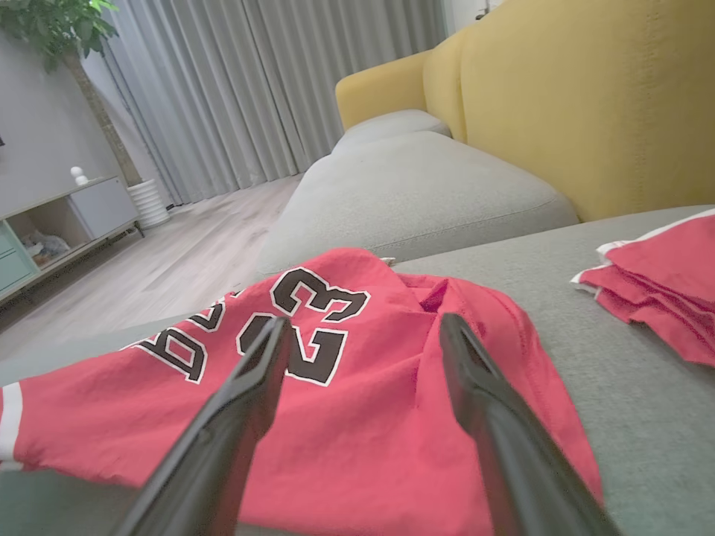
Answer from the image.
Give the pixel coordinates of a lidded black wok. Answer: I don't see the lidded black wok anywhere in the frame.
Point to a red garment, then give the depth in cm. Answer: (346, 417), 19.5 cm
